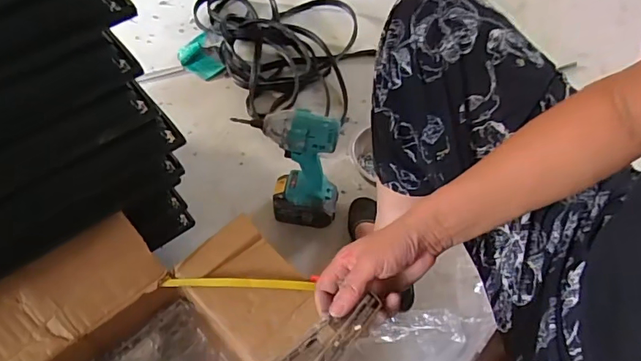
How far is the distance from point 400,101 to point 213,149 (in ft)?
1.91

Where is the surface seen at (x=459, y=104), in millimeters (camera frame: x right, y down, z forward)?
(155, -84, 563)

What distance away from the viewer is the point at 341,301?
431 millimetres

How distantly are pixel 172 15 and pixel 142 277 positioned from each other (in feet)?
3.21

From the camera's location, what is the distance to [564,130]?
0.45 metres

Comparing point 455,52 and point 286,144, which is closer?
point 455,52

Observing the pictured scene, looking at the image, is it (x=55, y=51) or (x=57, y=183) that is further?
(x=57, y=183)

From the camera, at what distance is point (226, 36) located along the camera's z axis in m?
1.22

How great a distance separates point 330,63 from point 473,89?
73.9 centimetres

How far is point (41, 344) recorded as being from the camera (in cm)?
62.0

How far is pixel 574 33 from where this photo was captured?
1.36 m

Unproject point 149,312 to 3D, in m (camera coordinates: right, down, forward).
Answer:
(-0.298, 0.229, 0.771)

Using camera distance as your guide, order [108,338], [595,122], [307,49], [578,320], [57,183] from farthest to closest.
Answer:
[307,49] → [108,338] → [57,183] → [595,122] → [578,320]

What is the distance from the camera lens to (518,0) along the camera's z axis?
148.2cm

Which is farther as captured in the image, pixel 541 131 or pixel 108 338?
pixel 108 338

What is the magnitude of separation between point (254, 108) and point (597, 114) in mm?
837

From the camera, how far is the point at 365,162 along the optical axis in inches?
41.56

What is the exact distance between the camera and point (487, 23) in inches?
22.46

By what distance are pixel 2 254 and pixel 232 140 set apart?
60.6 cm

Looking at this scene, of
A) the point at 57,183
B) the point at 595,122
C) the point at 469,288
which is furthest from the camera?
the point at 469,288

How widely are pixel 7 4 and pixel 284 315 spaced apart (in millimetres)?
506

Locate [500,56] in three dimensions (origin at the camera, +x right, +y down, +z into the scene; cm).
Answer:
(19.5, -13.5, 55.8)

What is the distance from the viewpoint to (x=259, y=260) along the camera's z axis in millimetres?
738
